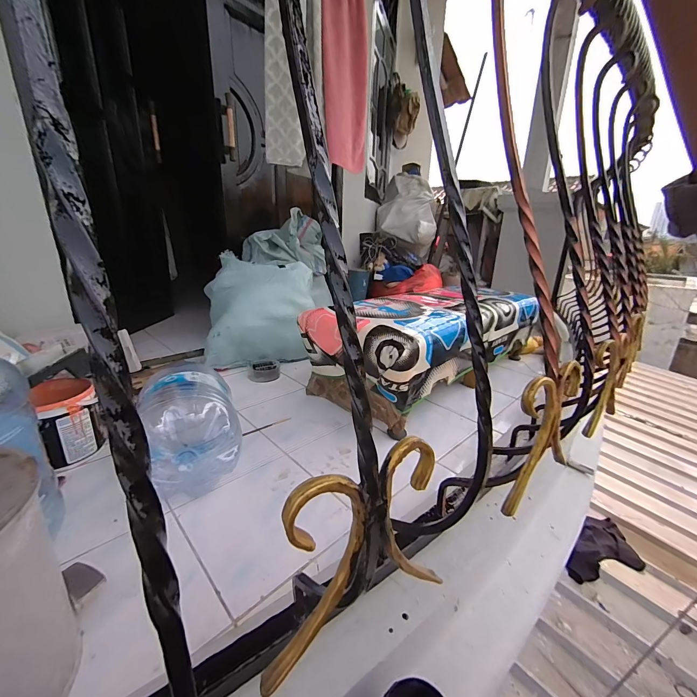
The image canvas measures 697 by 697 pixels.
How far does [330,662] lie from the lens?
0.391 metres

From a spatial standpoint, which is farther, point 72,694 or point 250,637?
point 72,694

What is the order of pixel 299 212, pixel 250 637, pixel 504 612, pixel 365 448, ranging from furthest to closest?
pixel 299 212, pixel 504 612, pixel 250 637, pixel 365 448

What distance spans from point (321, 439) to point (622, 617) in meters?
1.869

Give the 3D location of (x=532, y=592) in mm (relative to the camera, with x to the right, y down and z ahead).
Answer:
(340, 451, 604)

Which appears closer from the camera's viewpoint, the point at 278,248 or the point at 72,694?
the point at 72,694

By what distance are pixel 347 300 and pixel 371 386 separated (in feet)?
2.673

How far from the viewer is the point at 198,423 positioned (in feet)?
2.249

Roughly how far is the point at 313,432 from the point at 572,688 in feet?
4.882

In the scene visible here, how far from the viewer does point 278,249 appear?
1.765m

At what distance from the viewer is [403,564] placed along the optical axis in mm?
249

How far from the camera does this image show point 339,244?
202mm

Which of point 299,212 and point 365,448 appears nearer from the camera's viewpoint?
point 365,448

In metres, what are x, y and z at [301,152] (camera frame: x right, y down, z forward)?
(-0.144, -0.603, 1.007)

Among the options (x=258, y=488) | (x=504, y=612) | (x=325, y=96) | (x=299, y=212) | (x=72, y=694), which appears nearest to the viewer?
(x=72, y=694)

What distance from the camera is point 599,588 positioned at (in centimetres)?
170.0

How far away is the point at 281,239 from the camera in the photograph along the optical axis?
1.769 m

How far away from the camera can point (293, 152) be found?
100.5cm

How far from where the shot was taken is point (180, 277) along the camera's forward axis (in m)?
2.134

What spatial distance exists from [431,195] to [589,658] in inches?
111.49

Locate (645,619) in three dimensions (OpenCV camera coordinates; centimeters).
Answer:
(143.7, 131.5, 158.4)

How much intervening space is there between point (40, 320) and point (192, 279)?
3.462 feet

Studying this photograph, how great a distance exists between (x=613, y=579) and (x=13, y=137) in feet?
10.835
